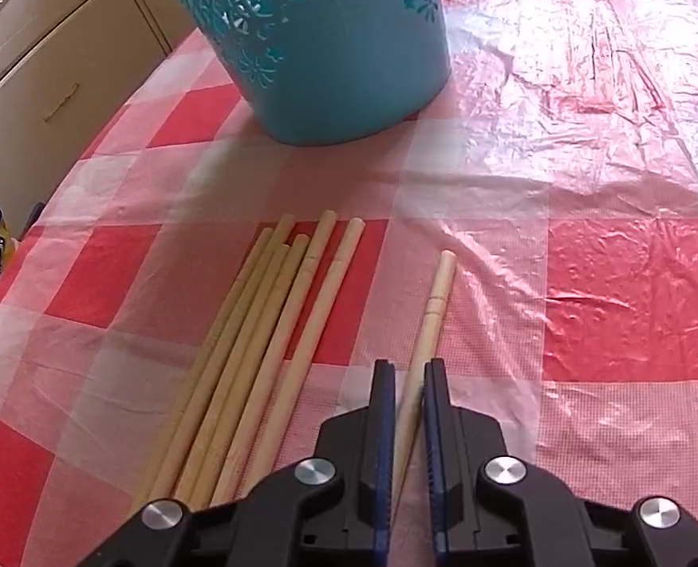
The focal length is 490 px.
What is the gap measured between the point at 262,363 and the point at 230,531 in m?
0.080

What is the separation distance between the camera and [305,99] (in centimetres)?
19.0

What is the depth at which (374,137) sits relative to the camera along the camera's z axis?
203 mm

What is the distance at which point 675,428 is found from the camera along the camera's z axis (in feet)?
0.320

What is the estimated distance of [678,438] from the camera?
0.315ft

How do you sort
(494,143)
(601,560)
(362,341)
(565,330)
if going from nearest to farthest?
(601,560), (565,330), (362,341), (494,143)

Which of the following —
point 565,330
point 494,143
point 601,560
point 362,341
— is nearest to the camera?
point 601,560

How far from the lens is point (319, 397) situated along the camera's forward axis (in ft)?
0.462

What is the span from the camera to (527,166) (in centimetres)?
16.3

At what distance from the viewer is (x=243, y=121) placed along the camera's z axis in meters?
0.246

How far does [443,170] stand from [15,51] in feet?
4.135

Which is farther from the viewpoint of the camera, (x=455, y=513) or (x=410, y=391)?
(x=410, y=391)

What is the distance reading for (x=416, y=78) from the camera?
0.634ft

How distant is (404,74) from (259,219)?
0.084 m

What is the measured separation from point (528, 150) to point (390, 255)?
6.6 cm

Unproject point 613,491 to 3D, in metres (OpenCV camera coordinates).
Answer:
(0.061, 0.051, 0.096)

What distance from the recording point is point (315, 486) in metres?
0.077

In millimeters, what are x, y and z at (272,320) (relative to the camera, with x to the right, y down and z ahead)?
(-26, 12, 162)

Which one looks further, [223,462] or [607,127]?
[607,127]

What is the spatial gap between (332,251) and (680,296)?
0.115 meters

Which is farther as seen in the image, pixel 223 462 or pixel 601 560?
pixel 223 462

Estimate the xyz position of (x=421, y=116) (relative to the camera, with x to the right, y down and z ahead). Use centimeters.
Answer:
(3.0, -7.2, 20.1)

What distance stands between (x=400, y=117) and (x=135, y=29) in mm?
1400
